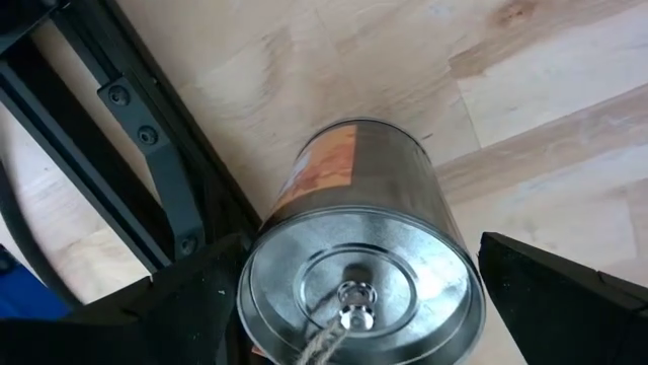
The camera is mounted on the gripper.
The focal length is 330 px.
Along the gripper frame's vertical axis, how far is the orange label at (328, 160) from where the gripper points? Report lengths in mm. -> 22 mm up
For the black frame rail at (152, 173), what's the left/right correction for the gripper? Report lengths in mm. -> 92 mm left
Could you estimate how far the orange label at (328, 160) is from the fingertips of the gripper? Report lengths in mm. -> 33 mm
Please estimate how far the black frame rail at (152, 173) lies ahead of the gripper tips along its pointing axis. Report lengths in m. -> 0.049 m
